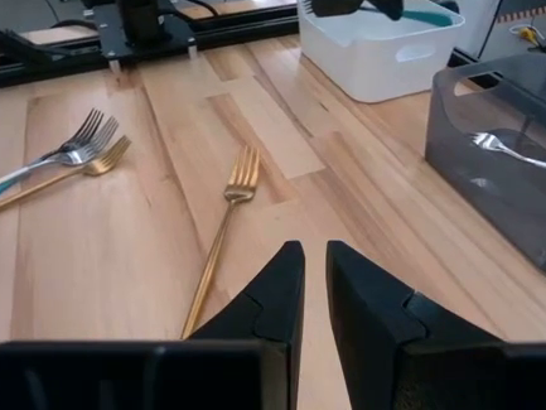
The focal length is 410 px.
1. How far past the fingertips, in the pointing direction, is the gold fork at pixel column 227, row 213?
0.220 m
2. The gold fork at pixel column 227, row 213 sideways from the fingers: how far?
left 0.056 m
